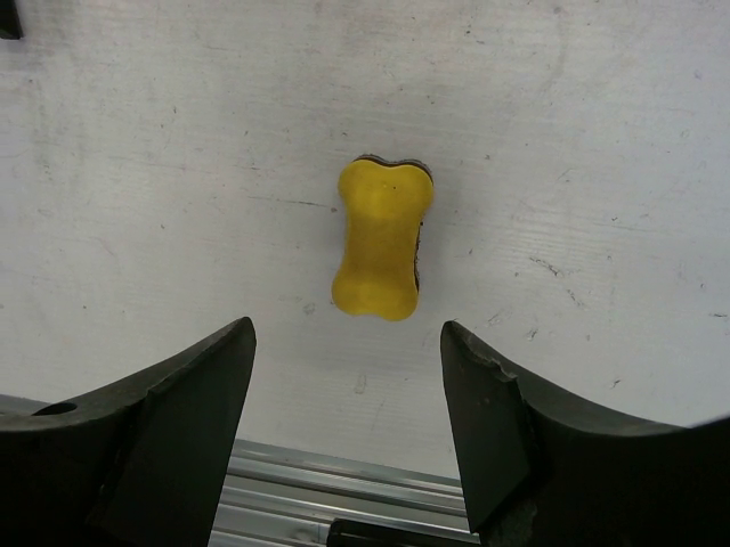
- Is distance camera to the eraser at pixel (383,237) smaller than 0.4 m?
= Yes
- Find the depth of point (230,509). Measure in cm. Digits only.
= 31.3
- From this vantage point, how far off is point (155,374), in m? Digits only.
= 0.097
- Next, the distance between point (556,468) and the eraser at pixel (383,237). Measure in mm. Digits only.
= 142
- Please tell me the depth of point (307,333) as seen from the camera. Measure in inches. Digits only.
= 9.5
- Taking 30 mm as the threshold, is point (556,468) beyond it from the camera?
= Yes
